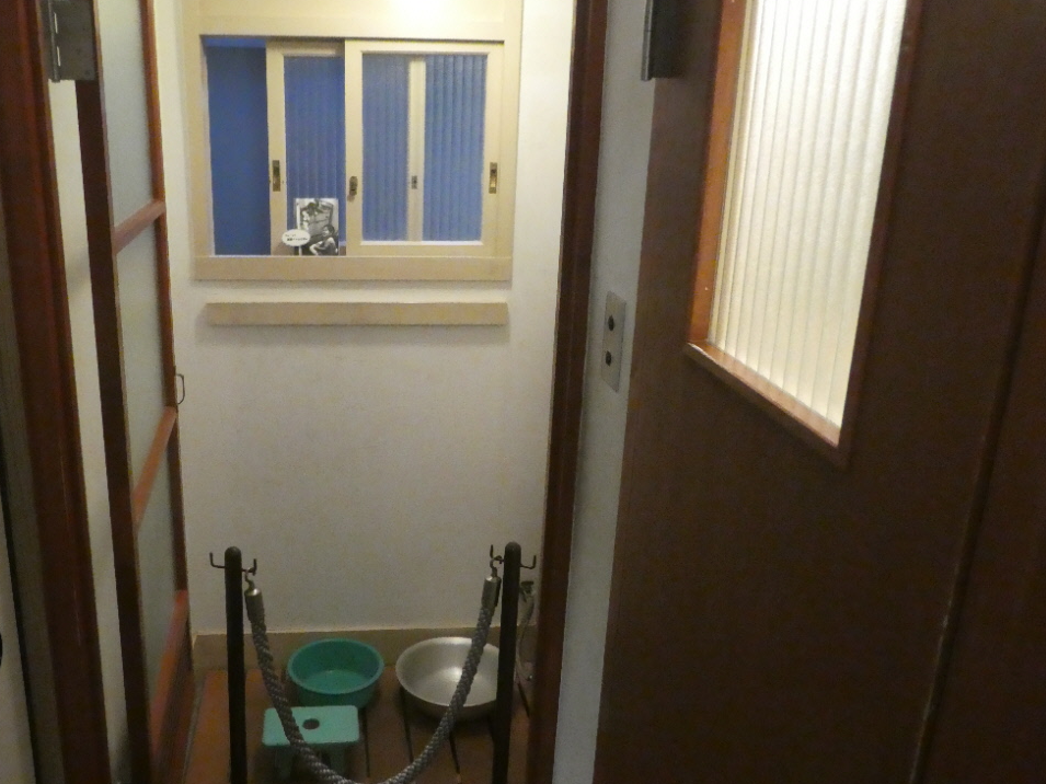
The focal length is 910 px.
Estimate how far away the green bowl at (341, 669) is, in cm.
246.9
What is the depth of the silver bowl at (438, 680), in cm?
244.7
